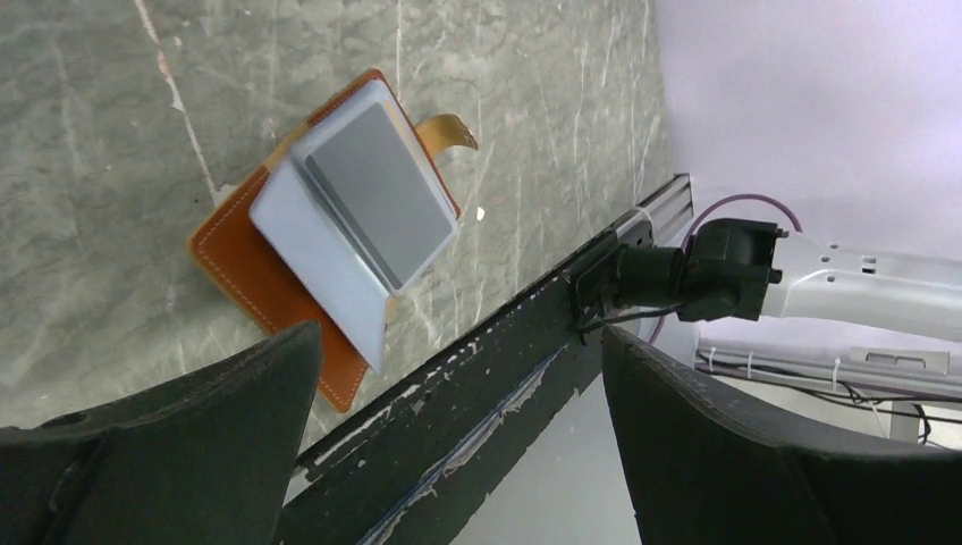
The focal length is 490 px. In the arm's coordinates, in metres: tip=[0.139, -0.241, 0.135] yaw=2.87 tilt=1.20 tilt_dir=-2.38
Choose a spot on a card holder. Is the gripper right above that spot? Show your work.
Card holder: at (231, 252)
Where the gripper would land: (252, 317)
Error right in the picture ≈ -0.028 m
Error up in the picture ≈ 0.026 m
Picture right, in the arm's axes = (cos(yaw), sin(yaw)) = (cos(2.87), sin(2.87)) = (-0.963, 0.268)
Picture up, in the arm's axes = (-sin(yaw), cos(yaw)) = (-0.268, -0.963)
Move = error right · picture right + error up · picture up = -0.028 · (-0.963, 0.268) + 0.026 · (-0.268, -0.963) = (0.020, -0.033) m
Goal = tip + move = (0.139, -0.241) + (0.020, -0.033) = (0.159, -0.274) m
Length of the move = √(0.020² + (-0.033)²) = 0.039 m
Lined up (within 0.02 m)? 0.039 ≥ 0.02, so no
